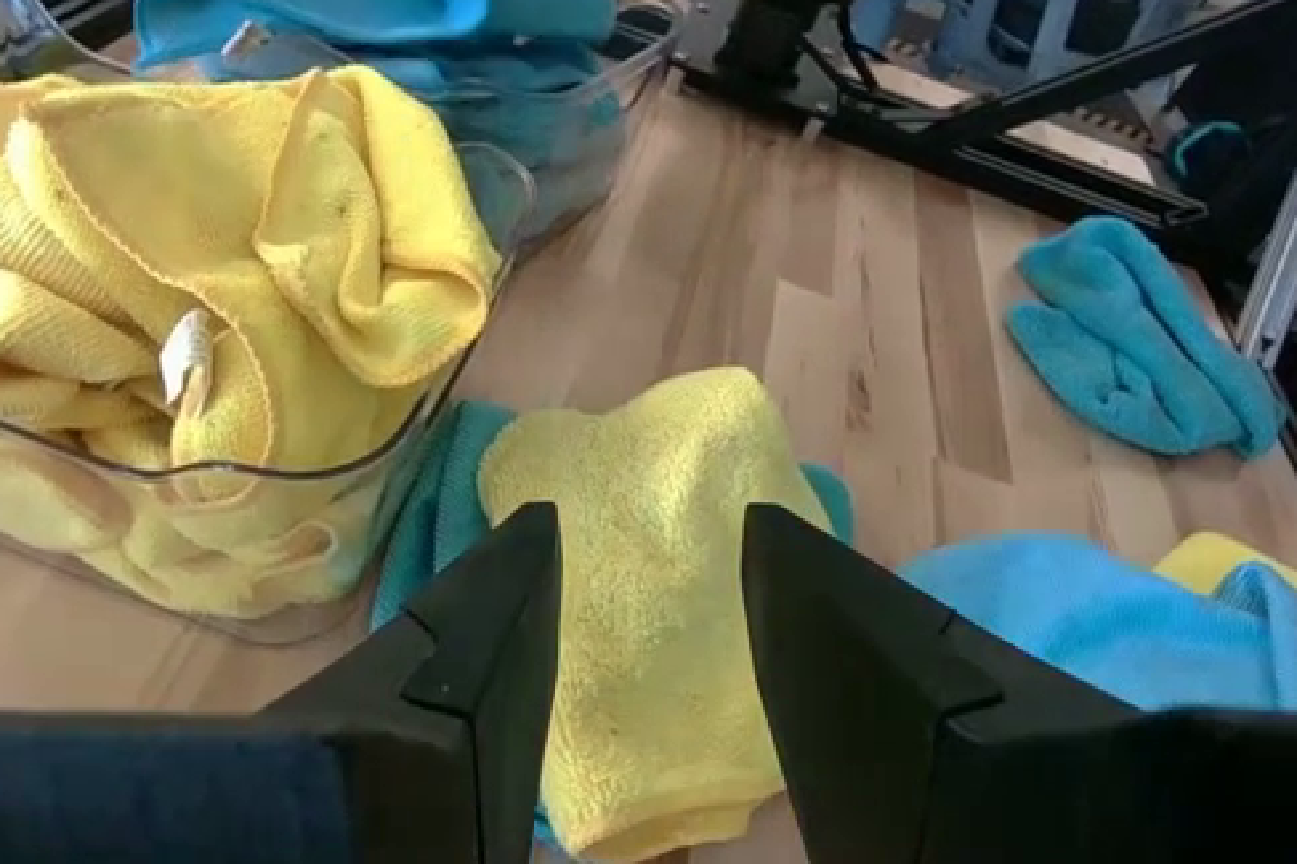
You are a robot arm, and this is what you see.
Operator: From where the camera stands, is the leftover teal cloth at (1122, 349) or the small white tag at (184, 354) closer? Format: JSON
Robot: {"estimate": "small white tag"}
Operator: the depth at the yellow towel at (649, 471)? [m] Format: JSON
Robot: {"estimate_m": 0.286}
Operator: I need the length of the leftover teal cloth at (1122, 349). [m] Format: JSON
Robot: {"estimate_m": 0.160}
